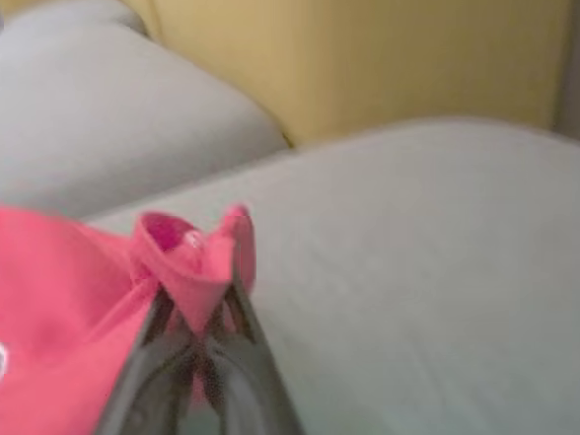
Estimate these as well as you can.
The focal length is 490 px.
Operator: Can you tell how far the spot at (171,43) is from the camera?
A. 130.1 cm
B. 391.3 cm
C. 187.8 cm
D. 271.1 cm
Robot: A
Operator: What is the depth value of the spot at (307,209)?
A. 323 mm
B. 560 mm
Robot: A
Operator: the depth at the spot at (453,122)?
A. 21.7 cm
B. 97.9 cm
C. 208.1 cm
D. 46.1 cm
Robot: D
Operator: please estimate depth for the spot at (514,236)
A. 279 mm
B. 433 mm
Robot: A
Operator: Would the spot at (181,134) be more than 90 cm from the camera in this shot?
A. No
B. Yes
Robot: A
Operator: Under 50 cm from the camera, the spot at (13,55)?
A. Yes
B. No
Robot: B
